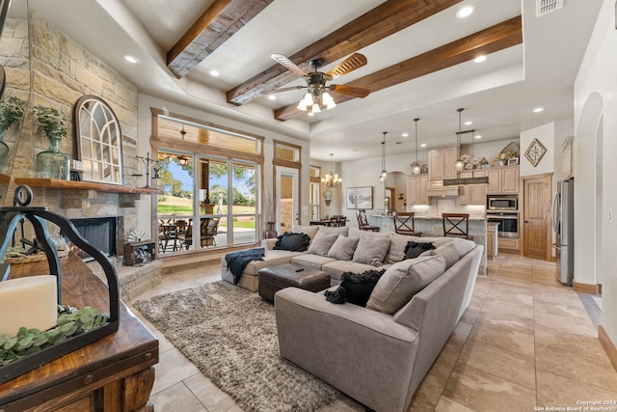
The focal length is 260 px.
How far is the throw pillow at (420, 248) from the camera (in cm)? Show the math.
Edges: (403, 252), (435, 247)
True span ≈ 40.4 cm
Span in pixels = √((435 − 403)² + (252 − 247)²) = 32 px
Distance = focal length × true span / span in pixels = 260 × 40.4 / 32 = 328.2 cm
